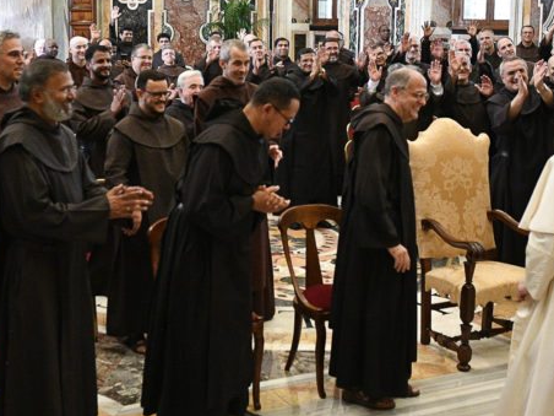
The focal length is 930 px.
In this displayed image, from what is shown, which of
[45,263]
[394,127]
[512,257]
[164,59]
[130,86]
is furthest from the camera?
[164,59]

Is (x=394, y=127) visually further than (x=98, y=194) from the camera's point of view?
Yes

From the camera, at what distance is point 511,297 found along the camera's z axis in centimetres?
580

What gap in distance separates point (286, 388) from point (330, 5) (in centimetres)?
1283

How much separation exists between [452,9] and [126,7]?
19.8 ft

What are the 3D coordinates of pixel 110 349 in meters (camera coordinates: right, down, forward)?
(-1.06, 0.90, 5.88)

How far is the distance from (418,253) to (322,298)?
789 mm

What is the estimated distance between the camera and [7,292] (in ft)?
12.5

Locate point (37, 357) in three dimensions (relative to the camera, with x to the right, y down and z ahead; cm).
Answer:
(-99, 62, 379)

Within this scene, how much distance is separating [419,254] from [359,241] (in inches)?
51.0

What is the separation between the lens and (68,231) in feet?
12.2

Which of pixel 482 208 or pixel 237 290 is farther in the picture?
pixel 482 208

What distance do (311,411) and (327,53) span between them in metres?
5.09

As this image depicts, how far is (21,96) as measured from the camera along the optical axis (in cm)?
382

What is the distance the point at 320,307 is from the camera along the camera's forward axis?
16.9 feet

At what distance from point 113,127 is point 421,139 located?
2107mm

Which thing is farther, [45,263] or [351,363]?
[351,363]

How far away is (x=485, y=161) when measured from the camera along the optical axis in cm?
602

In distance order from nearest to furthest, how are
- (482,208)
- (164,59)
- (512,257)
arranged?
(482,208) → (512,257) → (164,59)

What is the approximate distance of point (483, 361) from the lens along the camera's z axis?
5890mm

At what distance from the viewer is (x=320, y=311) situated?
5.09 metres

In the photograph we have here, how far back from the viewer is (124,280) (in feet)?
19.4

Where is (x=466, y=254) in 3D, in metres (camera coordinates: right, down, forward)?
(1.09, 0.27, 5.56)
